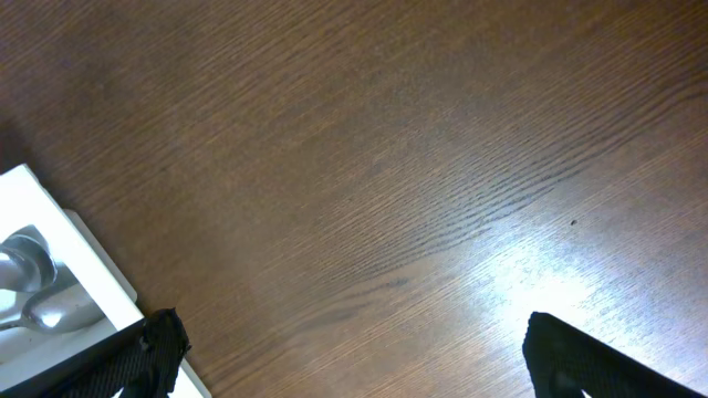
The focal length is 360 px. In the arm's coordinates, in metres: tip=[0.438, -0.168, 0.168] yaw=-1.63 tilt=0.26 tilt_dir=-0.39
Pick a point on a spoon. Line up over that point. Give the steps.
Spoon: pixel (60, 310)
Going straight down, the gripper lands at: (331, 203)
Error right in the image: about -0.191 m
Error up in the image: about -0.071 m
Image right, in the arm's axes = (cos(yaw), sin(yaw)) = (cos(-1.63), sin(-1.63)) = (-0.059, -0.998)
Image up, in the arm's axes = (-sin(yaw), cos(yaw)) = (0.998, -0.059)
Move = error right * image right + error up * image up = -0.191 * (-0.059, -0.998) + (-0.071) * (0.998, -0.059) = (-0.060, 0.195) m
Target = tip + move = (0.438, -0.168) + (-0.060, 0.195) = (0.378, 0.027) m
Distance to move = sqrt((-0.060)^2 + 0.195^2) = 0.204 m
Lined up before moving (within 0.02 m)? 0.204 >= 0.02, so no
